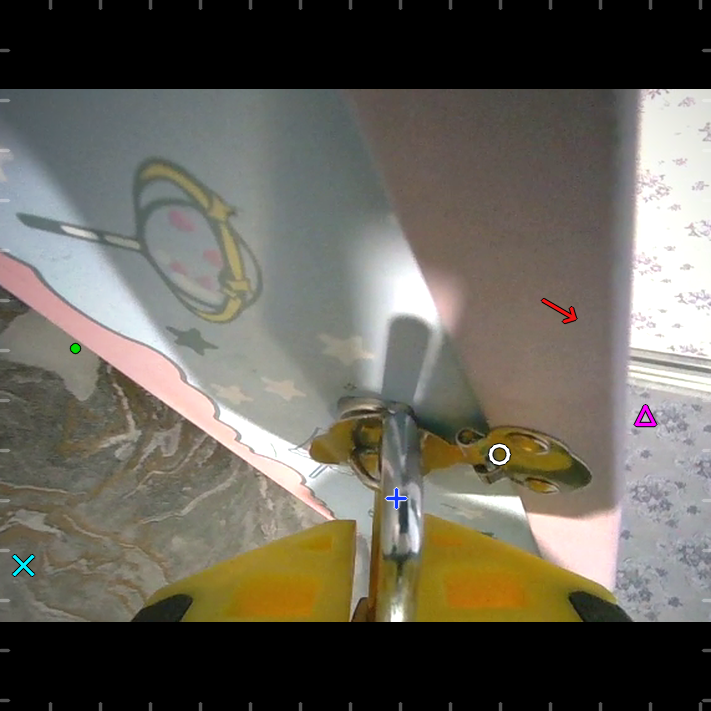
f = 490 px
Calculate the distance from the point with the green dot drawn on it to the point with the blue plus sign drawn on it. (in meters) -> Looks like 0.077 meters.
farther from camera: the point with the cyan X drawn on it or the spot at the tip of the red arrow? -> the point with the cyan X drawn on it
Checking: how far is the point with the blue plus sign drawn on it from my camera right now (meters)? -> It's roughly 0.064 meters from the lens.
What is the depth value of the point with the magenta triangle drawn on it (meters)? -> The camera is 0.683 meters from the point with the magenta triangle drawn on it.
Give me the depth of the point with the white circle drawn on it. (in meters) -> 0.074 meters from the camera.
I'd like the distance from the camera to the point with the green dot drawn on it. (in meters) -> It's roughly 0.102 meters from the lens.
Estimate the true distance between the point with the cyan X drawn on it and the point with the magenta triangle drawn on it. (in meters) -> Best guess: 0.758 meters.
